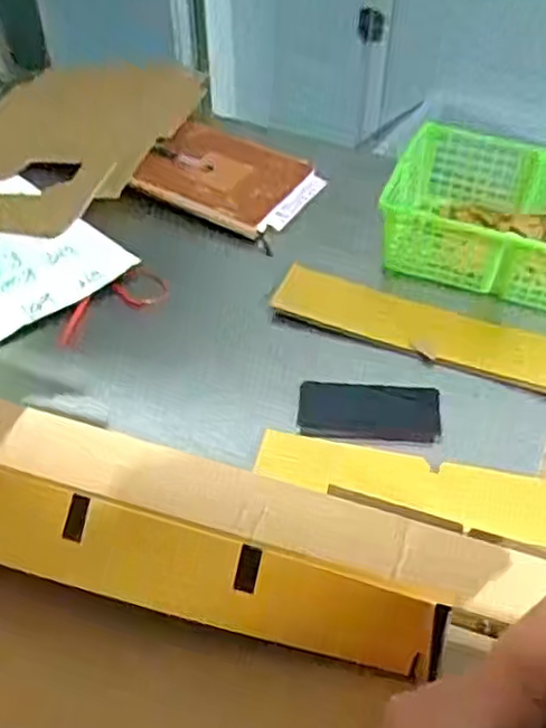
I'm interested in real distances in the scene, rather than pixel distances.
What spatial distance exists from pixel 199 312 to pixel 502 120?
1.433 meters

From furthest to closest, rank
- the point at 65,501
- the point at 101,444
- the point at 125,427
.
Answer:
the point at 125,427 > the point at 101,444 > the point at 65,501

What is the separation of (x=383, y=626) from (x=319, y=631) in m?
0.054

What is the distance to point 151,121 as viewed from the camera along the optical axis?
1.473m

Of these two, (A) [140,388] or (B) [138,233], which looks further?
(B) [138,233]

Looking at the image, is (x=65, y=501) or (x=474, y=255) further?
(x=474, y=255)

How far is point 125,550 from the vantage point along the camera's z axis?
558 mm

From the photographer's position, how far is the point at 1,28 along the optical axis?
2438 millimetres

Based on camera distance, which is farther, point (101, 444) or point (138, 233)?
point (138, 233)

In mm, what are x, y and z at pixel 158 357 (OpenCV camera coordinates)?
(-140, -2, 898)

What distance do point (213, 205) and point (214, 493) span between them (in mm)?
525

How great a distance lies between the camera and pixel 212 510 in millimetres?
637

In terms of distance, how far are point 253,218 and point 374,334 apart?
0.268 m

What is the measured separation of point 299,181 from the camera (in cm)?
106.6

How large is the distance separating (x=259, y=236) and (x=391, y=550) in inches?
21.00

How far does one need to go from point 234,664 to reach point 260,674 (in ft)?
0.077

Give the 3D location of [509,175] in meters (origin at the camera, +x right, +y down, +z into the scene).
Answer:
(0.337, -0.257, 1.083)

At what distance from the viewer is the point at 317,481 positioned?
72.5 centimetres

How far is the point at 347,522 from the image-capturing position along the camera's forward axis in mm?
631

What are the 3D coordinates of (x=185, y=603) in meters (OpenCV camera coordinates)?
(-0.073, 0.199, 0.566)

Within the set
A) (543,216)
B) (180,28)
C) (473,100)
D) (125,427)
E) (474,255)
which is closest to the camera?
(125,427)

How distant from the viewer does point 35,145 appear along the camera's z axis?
1.589 meters

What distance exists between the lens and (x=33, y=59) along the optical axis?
2667 millimetres
